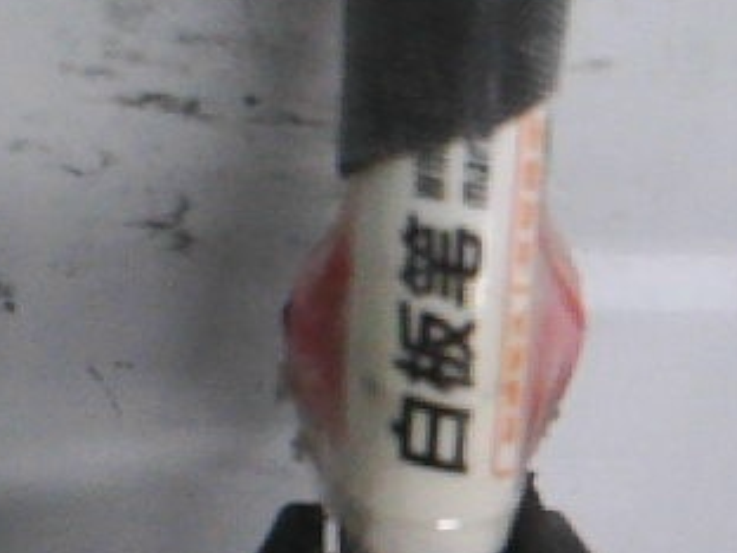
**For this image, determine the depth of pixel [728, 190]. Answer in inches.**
5.8 inches

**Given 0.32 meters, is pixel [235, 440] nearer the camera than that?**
Yes

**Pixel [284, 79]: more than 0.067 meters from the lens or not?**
Yes

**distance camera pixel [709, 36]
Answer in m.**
0.133 meters

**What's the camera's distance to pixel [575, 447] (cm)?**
17.3 centimeters

